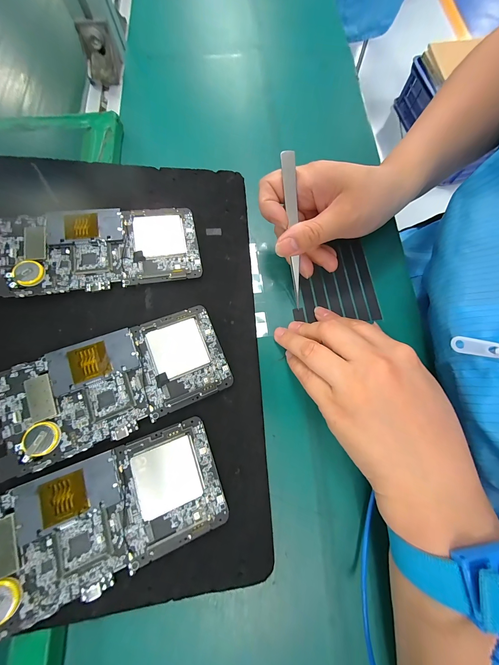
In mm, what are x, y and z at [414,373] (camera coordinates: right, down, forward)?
(100, 23, 150)

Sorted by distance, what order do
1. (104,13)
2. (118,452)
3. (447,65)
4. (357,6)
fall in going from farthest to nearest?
(447,65)
(357,6)
(104,13)
(118,452)

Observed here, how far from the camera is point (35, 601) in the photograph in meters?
0.153

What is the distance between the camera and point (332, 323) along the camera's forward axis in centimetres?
18.2

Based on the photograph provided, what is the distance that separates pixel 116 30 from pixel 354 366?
1.549 feet

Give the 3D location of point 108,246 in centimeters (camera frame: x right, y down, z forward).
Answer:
(-12.1, -7.6, 20.9)

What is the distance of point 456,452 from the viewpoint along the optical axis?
0.462 feet

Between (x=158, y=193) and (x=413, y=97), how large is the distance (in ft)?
4.976

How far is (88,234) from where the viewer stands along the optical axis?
207 millimetres

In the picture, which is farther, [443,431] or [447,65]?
[447,65]

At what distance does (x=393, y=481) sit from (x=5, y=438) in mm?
242

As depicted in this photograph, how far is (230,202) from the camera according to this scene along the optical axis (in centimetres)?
24.2

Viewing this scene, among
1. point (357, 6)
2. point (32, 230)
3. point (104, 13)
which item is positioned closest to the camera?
point (32, 230)

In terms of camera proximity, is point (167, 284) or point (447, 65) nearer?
point (167, 284)

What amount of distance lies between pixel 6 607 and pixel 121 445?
0.091 meters

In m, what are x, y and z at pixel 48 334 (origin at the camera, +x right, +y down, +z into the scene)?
(-0.150, 0.000, 0.186)

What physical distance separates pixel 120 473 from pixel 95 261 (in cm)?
16.4

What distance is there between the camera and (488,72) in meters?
0.203

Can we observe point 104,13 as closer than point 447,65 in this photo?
Yes

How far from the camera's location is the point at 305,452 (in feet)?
0.678

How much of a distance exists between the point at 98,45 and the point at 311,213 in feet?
1.138

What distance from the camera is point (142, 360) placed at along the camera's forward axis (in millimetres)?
193

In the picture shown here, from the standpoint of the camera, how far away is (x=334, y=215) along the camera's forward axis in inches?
7.13
